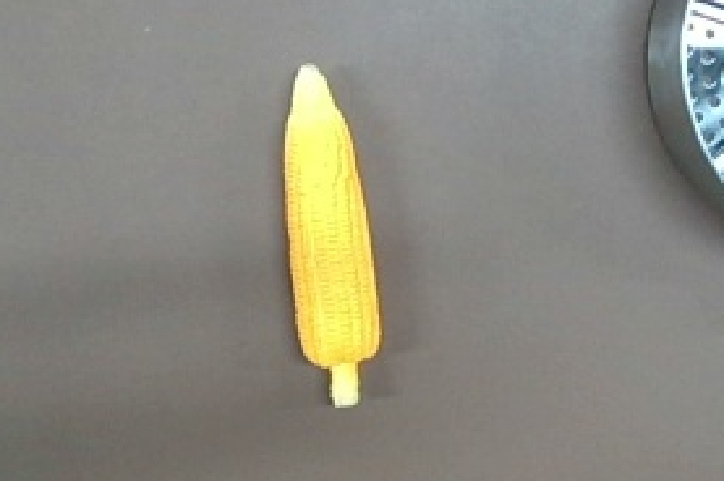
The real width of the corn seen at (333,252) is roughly 0.049m.
